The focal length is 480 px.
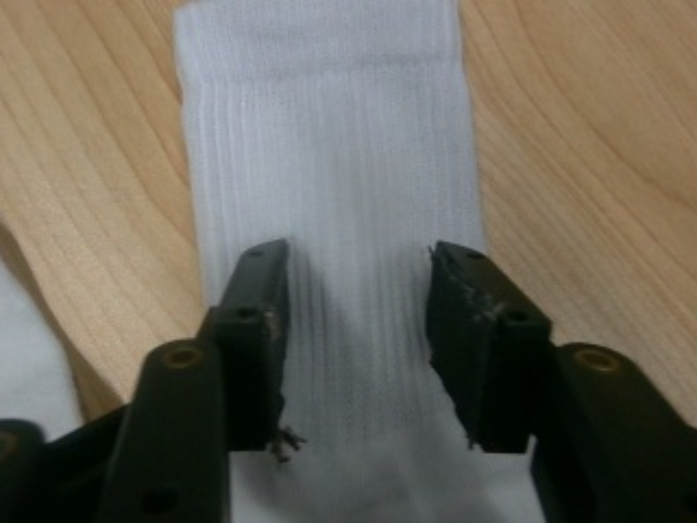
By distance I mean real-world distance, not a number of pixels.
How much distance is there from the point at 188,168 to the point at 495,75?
0.271 ft

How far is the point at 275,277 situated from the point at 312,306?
0.053ft

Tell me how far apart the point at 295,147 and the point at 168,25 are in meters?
0.048

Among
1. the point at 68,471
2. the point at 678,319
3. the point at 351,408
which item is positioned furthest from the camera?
the point at 678,319

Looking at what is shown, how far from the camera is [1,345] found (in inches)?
4.02

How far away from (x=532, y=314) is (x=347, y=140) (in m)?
0.066

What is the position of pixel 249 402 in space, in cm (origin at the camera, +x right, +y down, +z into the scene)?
(-1.5, 2.2, 7.2)

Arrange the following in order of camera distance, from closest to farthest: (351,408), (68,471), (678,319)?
1. (68,471)
2. (351,408)
3. (678,319)

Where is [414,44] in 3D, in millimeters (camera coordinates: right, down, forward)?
(17, -56, 124)

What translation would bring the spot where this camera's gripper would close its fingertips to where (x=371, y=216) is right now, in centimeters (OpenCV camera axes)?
(0.5, -1.6, -0.8)

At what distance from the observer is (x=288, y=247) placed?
0.095 meters

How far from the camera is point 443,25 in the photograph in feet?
0.410

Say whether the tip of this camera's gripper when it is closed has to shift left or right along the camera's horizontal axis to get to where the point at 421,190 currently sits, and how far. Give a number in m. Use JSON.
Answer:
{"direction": "right", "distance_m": 0.018}

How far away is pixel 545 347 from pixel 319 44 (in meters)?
0.091

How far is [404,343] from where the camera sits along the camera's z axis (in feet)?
0.313

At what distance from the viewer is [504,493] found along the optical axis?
0.094 m

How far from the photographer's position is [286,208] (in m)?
0.108

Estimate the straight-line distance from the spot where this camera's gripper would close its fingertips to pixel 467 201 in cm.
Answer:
3.6

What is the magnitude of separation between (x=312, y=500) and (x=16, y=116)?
0.384 feet

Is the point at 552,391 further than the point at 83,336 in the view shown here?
No

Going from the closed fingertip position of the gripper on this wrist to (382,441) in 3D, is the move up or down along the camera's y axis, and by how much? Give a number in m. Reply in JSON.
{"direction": "down", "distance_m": 0.035}

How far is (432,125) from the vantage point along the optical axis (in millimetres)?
121

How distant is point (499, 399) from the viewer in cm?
7.3

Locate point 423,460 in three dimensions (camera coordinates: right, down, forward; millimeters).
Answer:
(17, 45, 109)

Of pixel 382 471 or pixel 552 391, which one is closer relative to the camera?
pixel 552 391

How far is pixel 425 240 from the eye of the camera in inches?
4.04
